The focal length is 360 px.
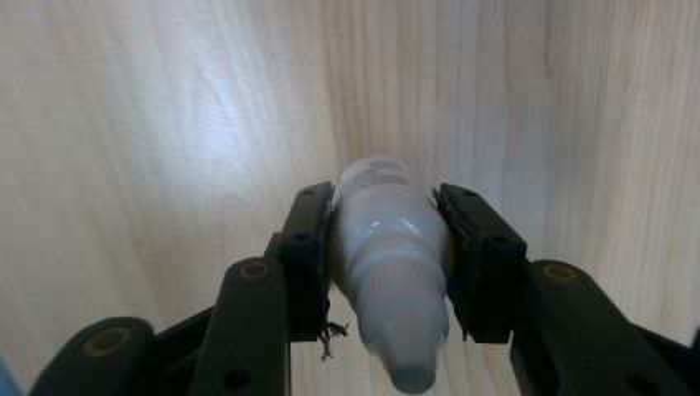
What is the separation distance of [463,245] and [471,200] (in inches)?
0.60

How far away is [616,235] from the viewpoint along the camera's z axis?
16.3 cm

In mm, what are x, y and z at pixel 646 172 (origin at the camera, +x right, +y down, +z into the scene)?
(127, -11, 152)

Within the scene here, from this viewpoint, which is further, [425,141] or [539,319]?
[425,141]

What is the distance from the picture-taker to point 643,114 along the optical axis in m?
0.14

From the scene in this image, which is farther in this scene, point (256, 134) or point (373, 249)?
point (256, 134)

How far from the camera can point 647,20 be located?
0.13 metres

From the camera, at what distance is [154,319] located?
0.17 m

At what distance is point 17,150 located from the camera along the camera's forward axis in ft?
0.45

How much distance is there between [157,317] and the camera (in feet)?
0.54

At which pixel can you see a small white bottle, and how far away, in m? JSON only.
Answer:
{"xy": [388, 240], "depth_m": 0.076}

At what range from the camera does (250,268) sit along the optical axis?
73 millimetres

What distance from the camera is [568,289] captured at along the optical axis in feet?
0.22

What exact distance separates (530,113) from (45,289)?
0.719ft

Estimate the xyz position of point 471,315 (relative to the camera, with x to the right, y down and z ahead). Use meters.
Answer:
(0.026, 0.026, 0.078)

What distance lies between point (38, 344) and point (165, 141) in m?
0.12

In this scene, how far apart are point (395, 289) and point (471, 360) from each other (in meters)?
0.15

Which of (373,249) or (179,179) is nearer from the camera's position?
(373,249)
